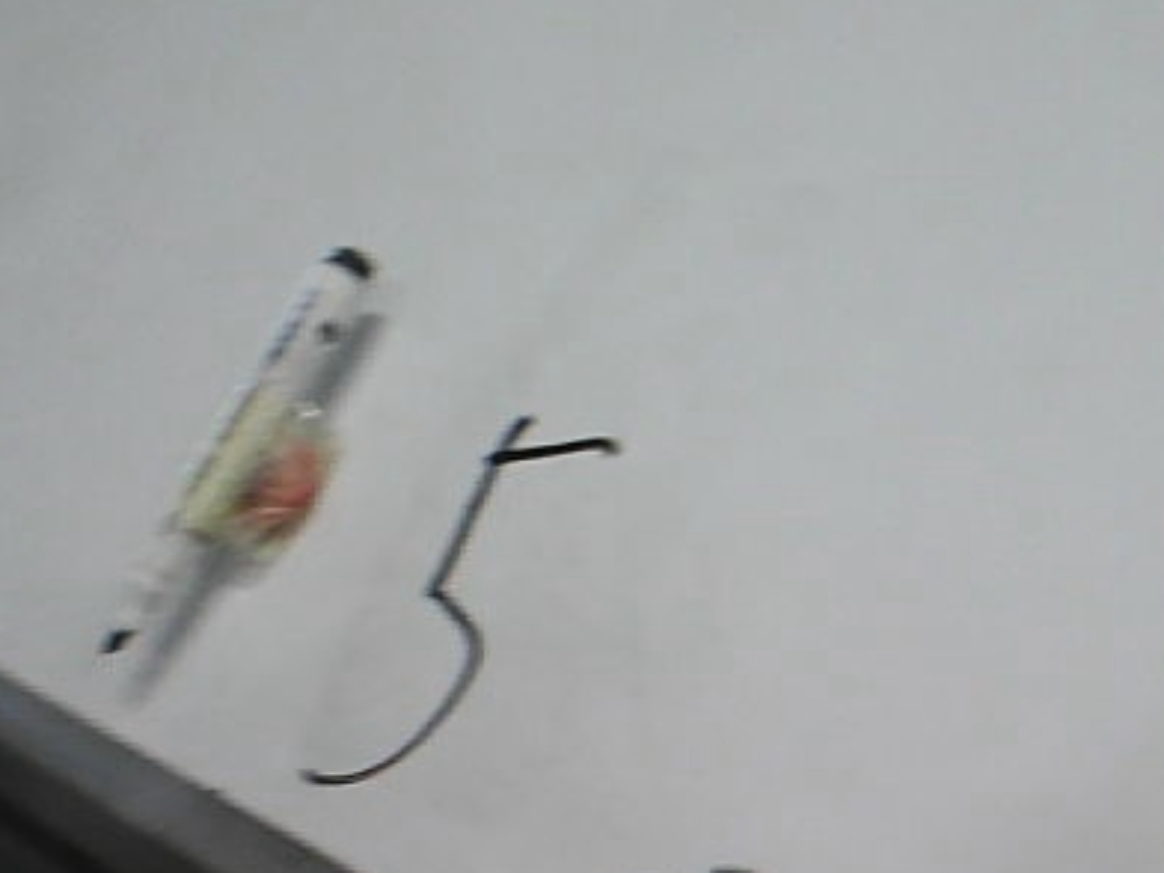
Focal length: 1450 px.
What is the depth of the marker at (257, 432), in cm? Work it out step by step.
Physical size ≈ 13.4 cm
Endpoints: (136, 637), (362, 256)
Apparent size = √((362 − 136)² + (637 − 256)²) = 443 px
Depth = focal length × physical size / apparent size = 1450 × 13.4 / 443 = 43.9 cm
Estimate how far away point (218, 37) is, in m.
0.544
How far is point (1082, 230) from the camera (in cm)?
33.5
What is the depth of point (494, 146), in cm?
44.7
